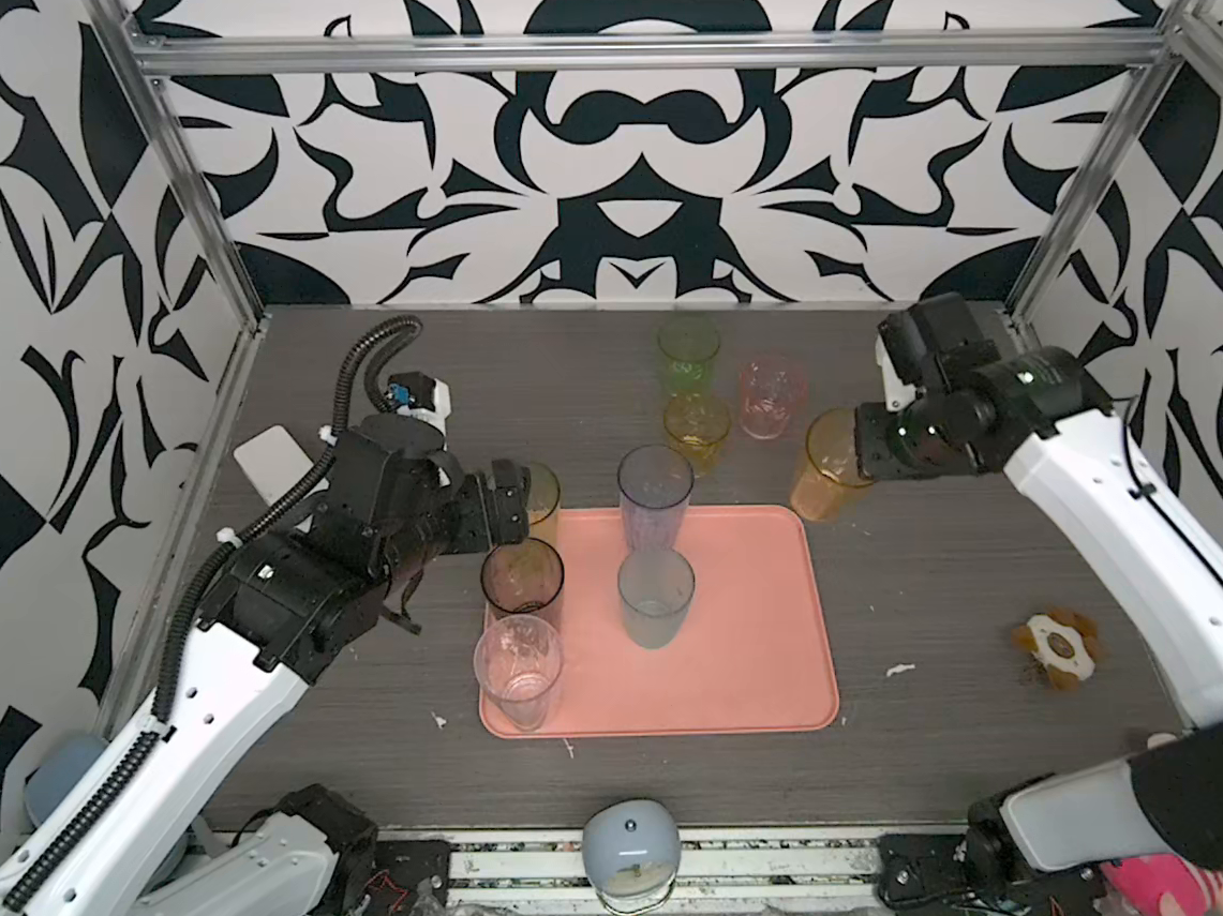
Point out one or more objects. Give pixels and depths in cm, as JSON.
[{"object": "clear tall glass", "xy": [519, 657], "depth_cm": 82.8}, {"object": "blue tall glass", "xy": [655, 492], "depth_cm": 86.9}, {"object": "green short glass", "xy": [689, 344], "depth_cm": 107.7}, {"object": "white round timer device", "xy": [632, 846], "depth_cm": 69.8}, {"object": "yellow short glass", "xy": [684, 424], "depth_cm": 102.0}]
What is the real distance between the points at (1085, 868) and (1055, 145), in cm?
84.8
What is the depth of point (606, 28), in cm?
96.0
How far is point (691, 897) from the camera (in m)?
0.748
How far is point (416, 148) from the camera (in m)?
1.080
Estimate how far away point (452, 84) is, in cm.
101.1
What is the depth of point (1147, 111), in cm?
100.7
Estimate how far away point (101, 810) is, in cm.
40.8
